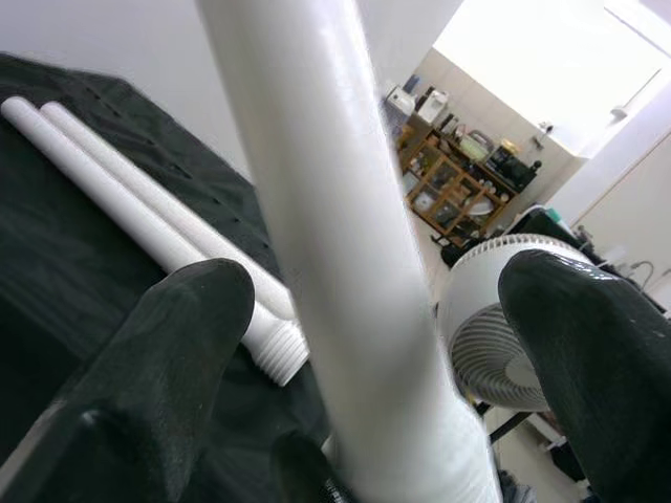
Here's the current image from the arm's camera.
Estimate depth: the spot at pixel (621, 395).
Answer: The spot at pixel (621, 395) sits about 62 millimeters away.
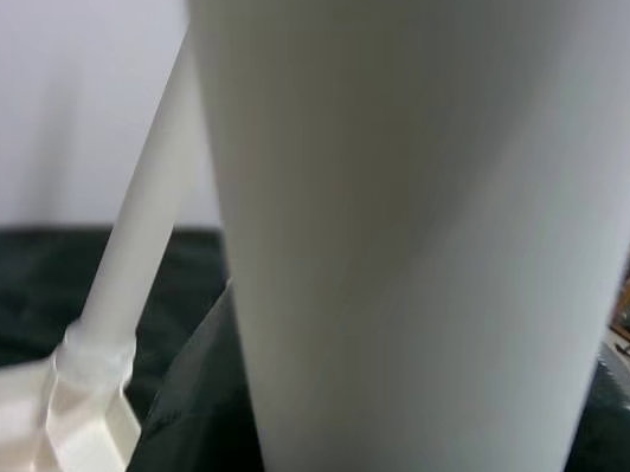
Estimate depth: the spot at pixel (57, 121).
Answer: The spot at pixel (57, 121) sits about 403 millimeters away.
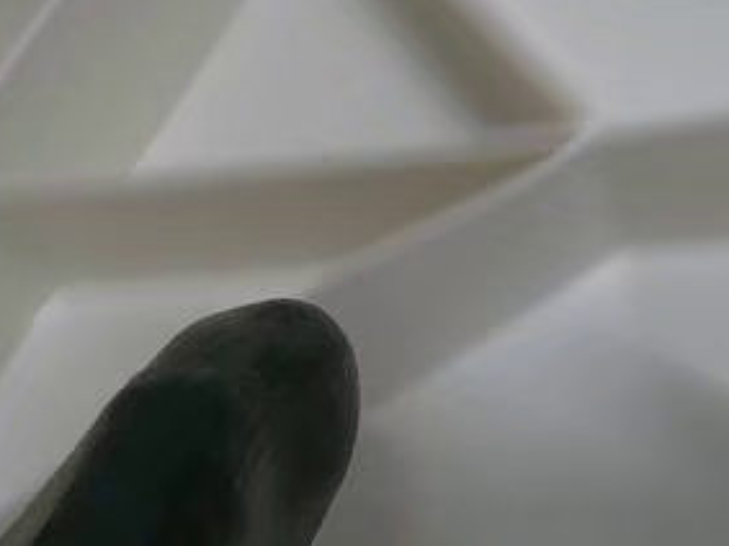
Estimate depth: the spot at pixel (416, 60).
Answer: The spot at pixel (416, 60) sits about 157 millimeters away.
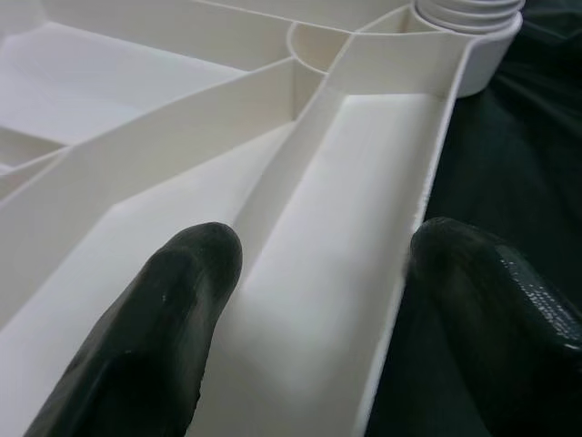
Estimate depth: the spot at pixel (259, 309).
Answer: The spot at pixel (259, 309) sits about 126 millimeters away.
